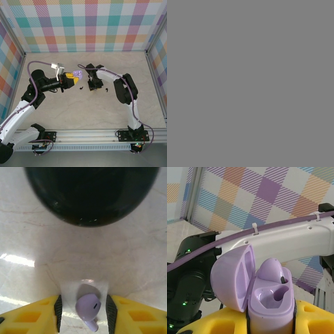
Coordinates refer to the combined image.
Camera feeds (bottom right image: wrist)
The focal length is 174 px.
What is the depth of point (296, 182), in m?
0.700
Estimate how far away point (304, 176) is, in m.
0.684
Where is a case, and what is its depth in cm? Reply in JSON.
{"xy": [269, 316], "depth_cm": 6.5}
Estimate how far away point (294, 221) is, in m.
0.261
